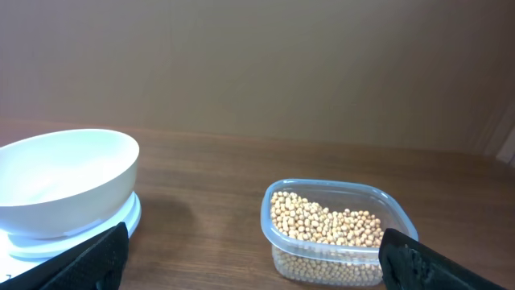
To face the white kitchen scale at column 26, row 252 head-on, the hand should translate 231 millimeters left and 135 millimeters down.
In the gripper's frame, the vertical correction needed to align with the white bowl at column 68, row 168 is 110 millimeters down.
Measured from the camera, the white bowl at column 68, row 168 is 362 millimeters away.
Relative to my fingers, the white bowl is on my left.
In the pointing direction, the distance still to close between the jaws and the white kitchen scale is 118 millimeters.
